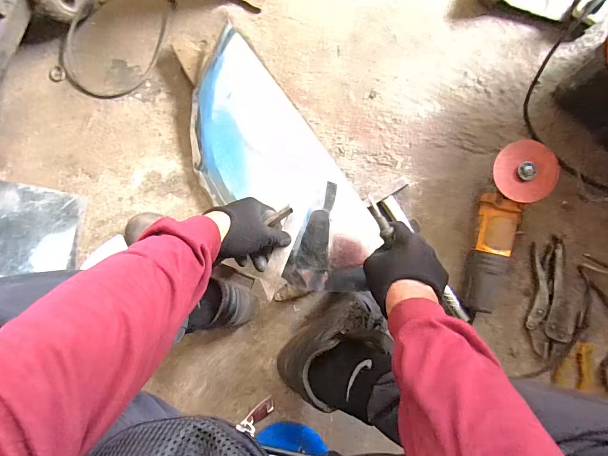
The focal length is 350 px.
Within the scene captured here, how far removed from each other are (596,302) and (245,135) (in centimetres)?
68.9

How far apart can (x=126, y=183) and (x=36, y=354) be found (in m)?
0.603

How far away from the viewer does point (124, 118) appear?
2.444 feet

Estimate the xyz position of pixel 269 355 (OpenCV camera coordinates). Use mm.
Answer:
(-73, 257, 703)

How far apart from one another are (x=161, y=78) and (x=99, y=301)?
636mm

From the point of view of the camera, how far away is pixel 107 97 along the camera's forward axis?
0.744m

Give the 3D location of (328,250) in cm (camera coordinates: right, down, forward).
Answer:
(3.8, 3.6, 58.4)

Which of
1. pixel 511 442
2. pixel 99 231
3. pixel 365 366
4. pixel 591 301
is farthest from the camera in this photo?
pixel 99 231

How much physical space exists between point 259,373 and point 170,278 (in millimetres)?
444

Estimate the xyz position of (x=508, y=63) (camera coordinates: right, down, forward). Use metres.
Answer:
(0.384, -0.312, 0.695)

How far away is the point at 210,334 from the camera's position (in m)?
0.705

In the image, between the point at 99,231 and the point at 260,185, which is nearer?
the point at 260,185

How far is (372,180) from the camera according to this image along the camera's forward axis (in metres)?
0.701

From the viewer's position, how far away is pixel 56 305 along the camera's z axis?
0.244 metres

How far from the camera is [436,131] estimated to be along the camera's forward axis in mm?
696

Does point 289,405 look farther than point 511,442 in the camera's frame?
Yes

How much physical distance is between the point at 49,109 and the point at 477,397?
0.951 meters

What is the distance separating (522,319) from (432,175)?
1.008 ft

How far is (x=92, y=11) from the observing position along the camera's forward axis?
29.45 inches

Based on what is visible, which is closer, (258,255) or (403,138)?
(258,255)

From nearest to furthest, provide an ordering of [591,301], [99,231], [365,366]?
[365,366] < [591,301] < [99,231]

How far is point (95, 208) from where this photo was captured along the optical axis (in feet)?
2.432

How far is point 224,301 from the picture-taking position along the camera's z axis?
57.6cm
